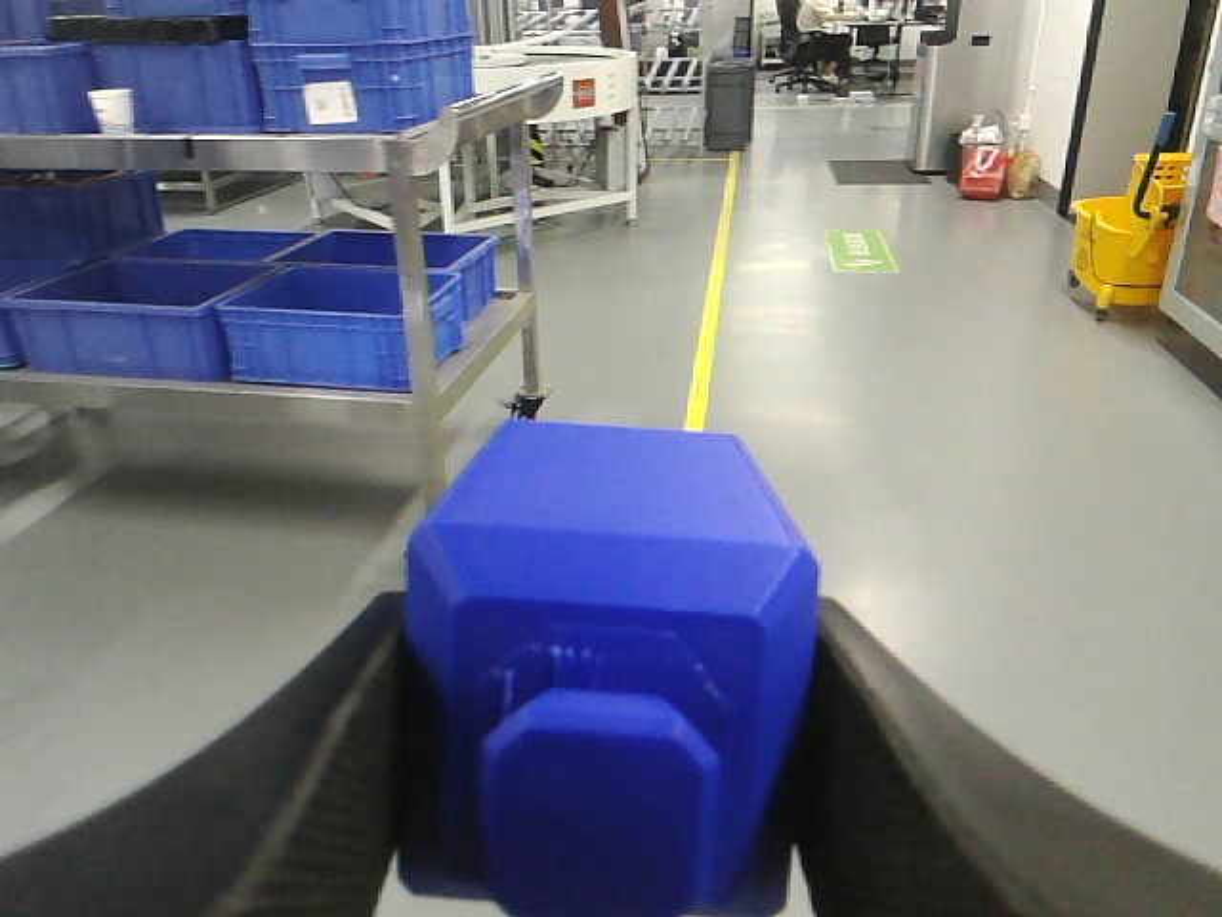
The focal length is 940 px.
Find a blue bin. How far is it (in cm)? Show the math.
Location: (613, 606)
Opposite edges: (426, 670), (810, 670)
Apparent size = 810 - 426 = 384 px
True size ~ 4.1 cm
Depth = focal length * true size / apparent size = 940 * 4.1 / 384 = 10.0 cm
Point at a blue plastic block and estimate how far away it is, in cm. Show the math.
Location: (48, 81)
Opposite edges: (48, 44), (48, 132)
Apparent size = 132 - 44 = 88 px
True size ~ 15.9 cm
Depth = focal length * true size / apparent size = 940 * 15.9 / 88 = 169.8 cm
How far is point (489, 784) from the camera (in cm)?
8.9
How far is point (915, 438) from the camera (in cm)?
249.9
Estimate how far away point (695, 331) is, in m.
3.266
